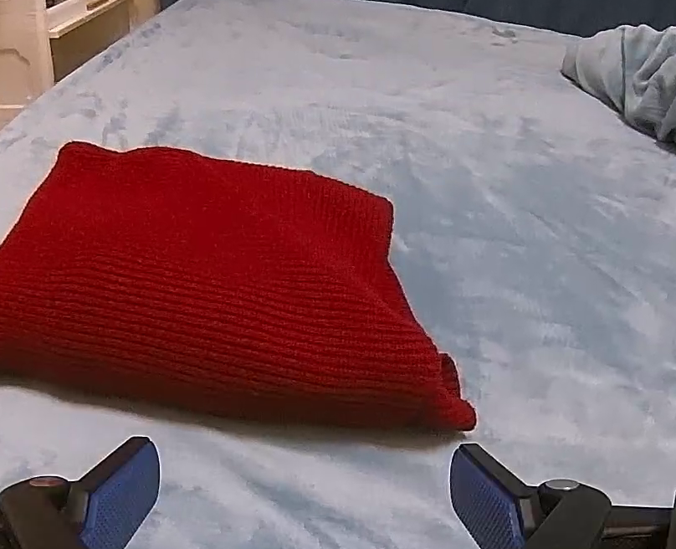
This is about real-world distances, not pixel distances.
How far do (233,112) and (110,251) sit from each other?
1.470ft

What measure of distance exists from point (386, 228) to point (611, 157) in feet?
1.606

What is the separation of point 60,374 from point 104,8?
1151 mm

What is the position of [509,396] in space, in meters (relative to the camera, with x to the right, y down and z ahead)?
(0.121, 0.084, 0.423)

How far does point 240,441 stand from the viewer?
1.187 ft

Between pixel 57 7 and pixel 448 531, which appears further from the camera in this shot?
pixel 57 7

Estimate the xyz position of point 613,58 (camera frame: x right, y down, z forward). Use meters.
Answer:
(0.484, -0.381, 0.977)

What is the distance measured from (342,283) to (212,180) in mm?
139

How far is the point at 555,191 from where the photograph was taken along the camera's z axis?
686mm

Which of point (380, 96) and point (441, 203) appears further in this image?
point (380, 96)

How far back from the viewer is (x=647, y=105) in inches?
35.00

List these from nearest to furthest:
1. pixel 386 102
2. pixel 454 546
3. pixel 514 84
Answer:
1. pixel 454 546
2. pixel 386 102
3. pixel 514 84

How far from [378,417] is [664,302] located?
0.335 meters

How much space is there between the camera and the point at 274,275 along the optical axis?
0.366 metres

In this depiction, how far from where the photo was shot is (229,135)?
717mm

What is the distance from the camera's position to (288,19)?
1181 mm

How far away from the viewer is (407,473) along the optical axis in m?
0.359

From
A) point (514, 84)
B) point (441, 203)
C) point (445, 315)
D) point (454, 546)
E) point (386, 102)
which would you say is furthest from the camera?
point (514, 84)

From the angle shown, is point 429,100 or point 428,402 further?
point 429,100

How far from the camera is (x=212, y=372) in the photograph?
0.344 meters

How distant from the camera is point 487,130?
812 mm

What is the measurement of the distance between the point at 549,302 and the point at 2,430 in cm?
43.1

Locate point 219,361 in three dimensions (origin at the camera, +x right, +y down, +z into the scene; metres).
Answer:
(-0.066, 0.048, 0.343)
